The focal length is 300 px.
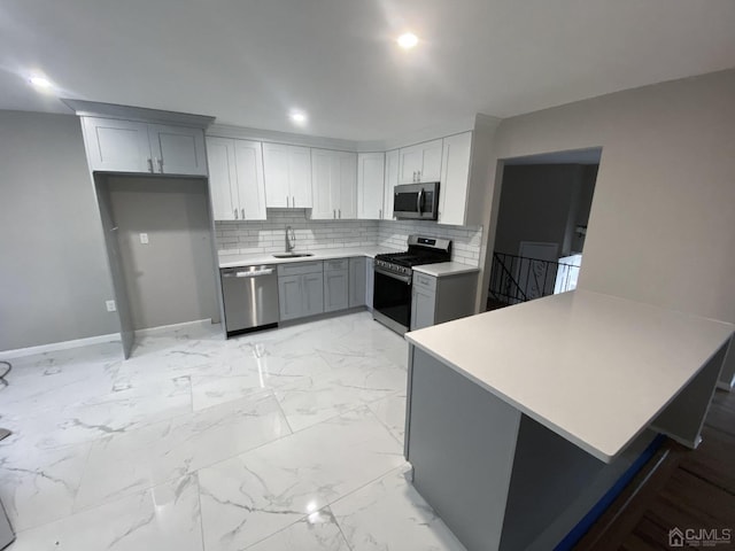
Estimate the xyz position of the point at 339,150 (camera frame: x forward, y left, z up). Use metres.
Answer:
(4.11, 0.39, 1.72)

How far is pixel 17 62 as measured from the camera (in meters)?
1.85

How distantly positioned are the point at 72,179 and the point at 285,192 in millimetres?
2120

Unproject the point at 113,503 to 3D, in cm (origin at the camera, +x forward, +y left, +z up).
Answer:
(163, 139, -125)

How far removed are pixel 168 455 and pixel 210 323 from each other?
7.48 feet

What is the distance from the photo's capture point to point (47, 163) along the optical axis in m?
2.95

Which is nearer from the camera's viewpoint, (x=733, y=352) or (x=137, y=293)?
(x=733, y=352)

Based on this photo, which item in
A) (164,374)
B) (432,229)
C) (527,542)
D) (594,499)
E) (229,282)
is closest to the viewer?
(527,542)

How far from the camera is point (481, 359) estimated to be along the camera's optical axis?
1323 mm

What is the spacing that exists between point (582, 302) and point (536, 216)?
15.4ft

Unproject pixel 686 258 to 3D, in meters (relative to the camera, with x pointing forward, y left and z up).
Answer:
(2.06, -2.20, 0.12)

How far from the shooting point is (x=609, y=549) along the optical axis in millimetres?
1428

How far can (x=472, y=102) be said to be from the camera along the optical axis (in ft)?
8.32

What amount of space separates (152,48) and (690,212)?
11.6ft

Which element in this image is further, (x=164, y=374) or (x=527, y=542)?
(x=164, y=374)

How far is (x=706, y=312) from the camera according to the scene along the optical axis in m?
2.02

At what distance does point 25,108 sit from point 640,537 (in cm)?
544

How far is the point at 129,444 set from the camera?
2.02m

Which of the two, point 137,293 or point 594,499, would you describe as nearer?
point 594,499

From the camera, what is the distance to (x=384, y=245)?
488cm

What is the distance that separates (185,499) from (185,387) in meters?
1.20

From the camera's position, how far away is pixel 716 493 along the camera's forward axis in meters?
1.70

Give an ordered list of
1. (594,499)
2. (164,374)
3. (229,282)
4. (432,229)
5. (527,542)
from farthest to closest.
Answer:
1. (432,229)
2. (229,282)
3. (164,374)
4. (594,499)
5. (527,542)
